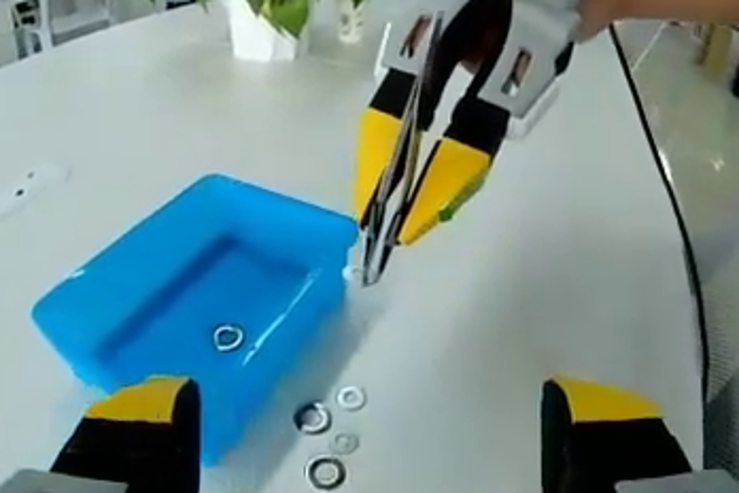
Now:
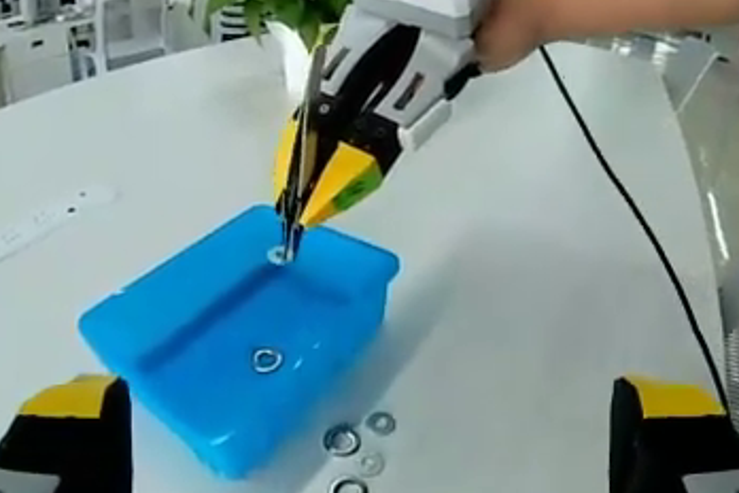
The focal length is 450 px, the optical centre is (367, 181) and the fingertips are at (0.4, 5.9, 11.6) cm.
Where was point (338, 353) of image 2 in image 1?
[302, 326]
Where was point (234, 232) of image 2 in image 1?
[187, 204]
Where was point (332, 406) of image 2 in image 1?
[299, 382]
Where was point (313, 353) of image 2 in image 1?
[275, 328]
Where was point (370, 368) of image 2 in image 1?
[336, 340]
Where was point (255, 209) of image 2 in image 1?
[208, 178]
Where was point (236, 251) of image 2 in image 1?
[190, 225]
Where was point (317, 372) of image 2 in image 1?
[281, 348]
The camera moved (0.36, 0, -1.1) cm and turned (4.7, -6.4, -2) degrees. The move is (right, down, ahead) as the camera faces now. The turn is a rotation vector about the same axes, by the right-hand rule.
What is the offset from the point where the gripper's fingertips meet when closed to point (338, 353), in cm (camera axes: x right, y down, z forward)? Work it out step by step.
Match in image 1: (302, 326)
Lens distortion: too large to triangulate
Estimated depth ≈ 24.4 cm
Right of the camera ≈ -1.6 cm
Down from the camera ≈ 9.9 cm
Offset = (right, down, depth) - fingertips = (-1.6, 9.9, 24.4) - (0.4, 5.9, 11.6) = (-2.0, 4.0, 12.8) cm
Between the fingers? no
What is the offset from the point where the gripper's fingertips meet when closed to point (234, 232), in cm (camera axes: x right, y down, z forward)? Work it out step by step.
Match in image 1: (187, 204)
Lens distortion: small
Without the rotation = (187, 204) rotated by (-4.7, 6.4, 2) degrees = (241, 234)
Disparity in x = 241 - 234 = 7 px, too small to triangulate
Estimated depth ≈ 30.8 cm
Right of the camera ≈ -9.4 cm
Down from the camera ≈ 3.6 cm
Offset = (right, down, depth) - fingertips = (-9.4, 3.6, 30.8) - (0.4, 5.9, 11.6) = (-9.8, -2.3, 19.2) cm
Between the fingers? no
